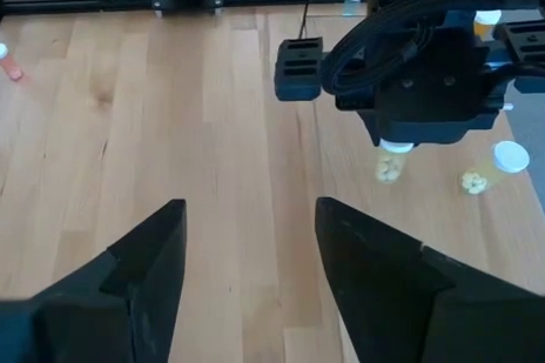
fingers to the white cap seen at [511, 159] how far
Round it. 30 centimeters
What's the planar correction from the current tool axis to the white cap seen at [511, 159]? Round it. right 23 centimeters; down 6 centimeters
